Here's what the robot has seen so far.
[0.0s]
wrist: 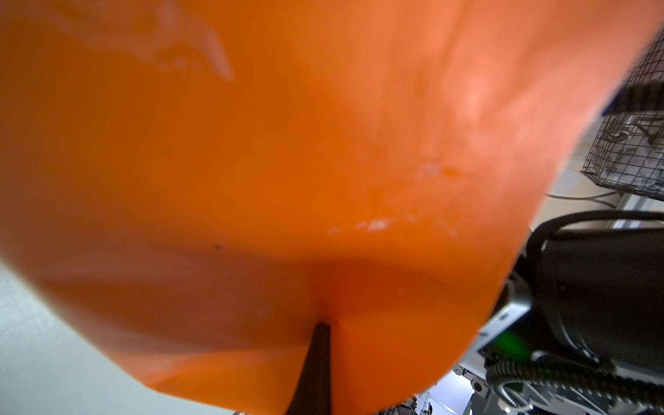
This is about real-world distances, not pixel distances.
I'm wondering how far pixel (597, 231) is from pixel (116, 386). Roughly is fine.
31 centimetres
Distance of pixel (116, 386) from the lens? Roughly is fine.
Estimated at 15 centimetres.
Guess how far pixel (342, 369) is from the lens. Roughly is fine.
Estimated at 7 centimetres.
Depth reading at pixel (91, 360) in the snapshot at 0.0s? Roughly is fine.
Depth: 13 centimetres.
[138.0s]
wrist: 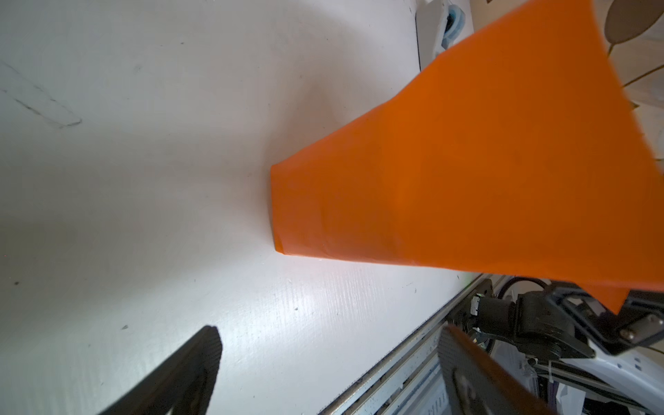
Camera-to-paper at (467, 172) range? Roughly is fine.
The depth is 9 centimetres.
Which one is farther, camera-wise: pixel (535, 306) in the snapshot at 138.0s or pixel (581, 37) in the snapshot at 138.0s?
pixel (535, 306) in the snapshot at 138.0s
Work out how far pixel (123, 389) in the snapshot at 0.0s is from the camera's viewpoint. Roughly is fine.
Looks like 15 centimetres.
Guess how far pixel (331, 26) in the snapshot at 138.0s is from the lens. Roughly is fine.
Looks like 29 centimetres.
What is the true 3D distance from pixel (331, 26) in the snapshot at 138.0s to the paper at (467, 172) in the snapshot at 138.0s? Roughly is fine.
Roughly 28 centimetres.
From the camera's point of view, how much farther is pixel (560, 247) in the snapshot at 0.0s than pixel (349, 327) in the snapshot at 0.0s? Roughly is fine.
4 centimetres.
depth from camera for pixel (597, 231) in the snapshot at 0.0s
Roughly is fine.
The camera is 13 centimetres from pixel (597, 231) in the snapshot at 0.0s.
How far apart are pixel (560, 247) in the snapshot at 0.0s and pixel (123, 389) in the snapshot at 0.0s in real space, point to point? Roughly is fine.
That's roughly 29 centimetres.
